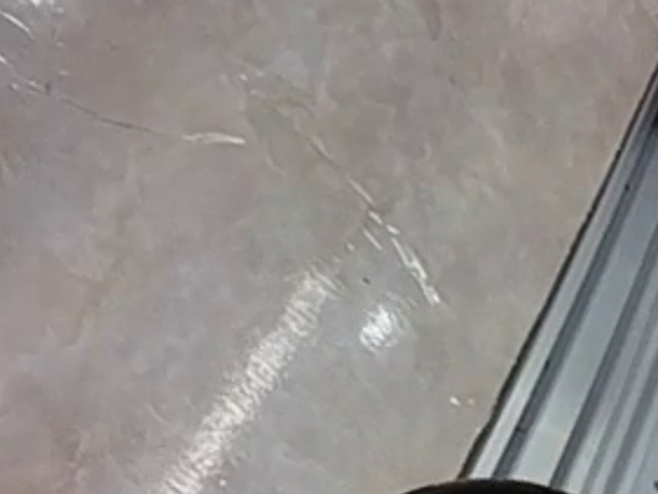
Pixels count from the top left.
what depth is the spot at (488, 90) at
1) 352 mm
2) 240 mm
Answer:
1)
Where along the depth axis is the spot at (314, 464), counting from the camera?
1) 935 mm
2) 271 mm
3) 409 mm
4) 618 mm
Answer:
2)
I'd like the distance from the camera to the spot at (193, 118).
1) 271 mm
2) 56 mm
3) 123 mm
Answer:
1)
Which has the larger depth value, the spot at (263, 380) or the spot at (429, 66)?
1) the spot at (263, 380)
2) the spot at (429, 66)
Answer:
2)
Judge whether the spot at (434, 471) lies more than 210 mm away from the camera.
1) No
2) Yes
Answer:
2)
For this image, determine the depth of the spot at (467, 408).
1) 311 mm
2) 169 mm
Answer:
1)
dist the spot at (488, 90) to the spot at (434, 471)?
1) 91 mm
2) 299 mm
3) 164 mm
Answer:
3)
